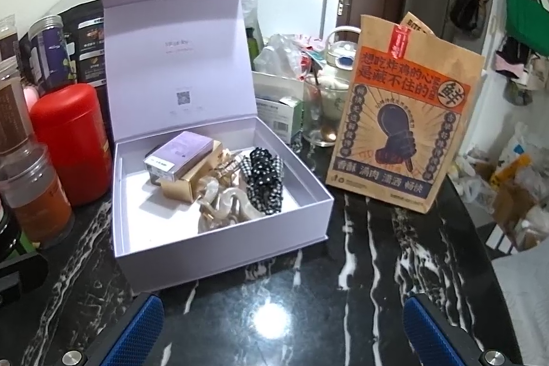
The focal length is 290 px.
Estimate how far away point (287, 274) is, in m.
0.29
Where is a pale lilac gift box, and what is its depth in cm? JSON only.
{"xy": [177, 61], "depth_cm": 37.4}
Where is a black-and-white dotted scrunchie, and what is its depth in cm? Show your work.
Position in the image: (261, 168)
Opposite edges: (245, 181), (282, 181)
Size in pixels = 282 − 245 = 37 px
True size ≈ 4.5 cm
Depth = focal length × true size ÷ size in pixels = 290 × 4.5 ÷ 37 = 35.3 cm
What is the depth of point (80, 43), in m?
0.31
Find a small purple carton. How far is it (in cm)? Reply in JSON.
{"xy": [177, 155], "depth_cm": 34.2}
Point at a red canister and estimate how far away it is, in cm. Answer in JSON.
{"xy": [66, 119], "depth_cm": 26.6}
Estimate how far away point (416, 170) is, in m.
0.35
